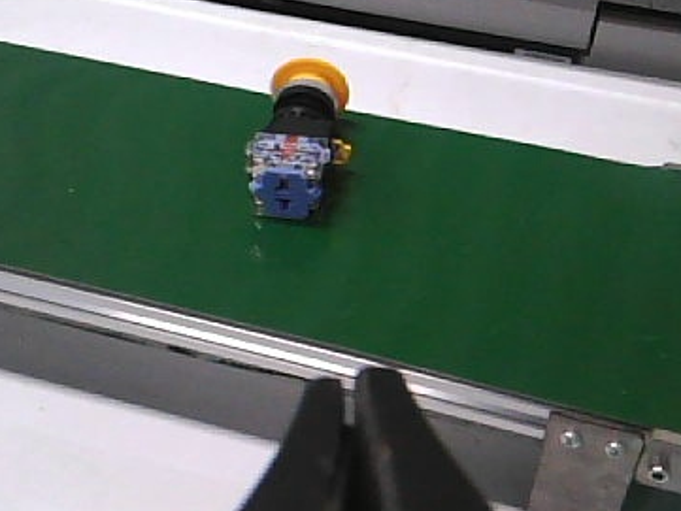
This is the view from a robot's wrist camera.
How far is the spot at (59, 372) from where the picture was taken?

Estimated at 16.8 in.

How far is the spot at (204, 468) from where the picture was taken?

Estimated at 15.8 in.

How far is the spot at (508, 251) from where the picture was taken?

Estimated at 15.6 in.

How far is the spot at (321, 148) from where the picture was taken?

Estimated at 15.6 in.

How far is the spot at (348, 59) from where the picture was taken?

Estimated at 24.5 in.

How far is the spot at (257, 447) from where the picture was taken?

Estimated at 16.1 in.

